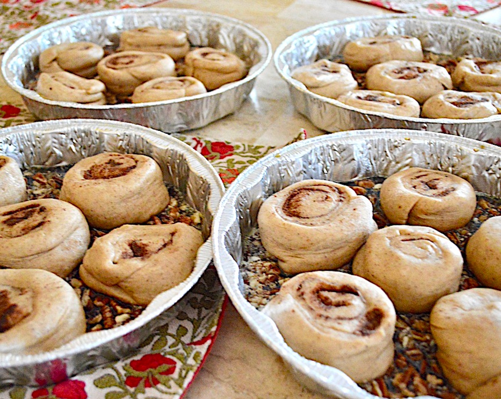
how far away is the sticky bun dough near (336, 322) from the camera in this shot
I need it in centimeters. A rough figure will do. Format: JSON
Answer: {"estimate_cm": 37}
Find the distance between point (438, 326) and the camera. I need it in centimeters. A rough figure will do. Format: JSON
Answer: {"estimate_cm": 38}
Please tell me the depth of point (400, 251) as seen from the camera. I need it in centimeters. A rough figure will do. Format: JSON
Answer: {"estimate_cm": 41}
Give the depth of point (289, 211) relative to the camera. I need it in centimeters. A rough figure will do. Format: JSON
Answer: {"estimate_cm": 45}
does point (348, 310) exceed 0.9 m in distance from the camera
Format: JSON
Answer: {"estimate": false}
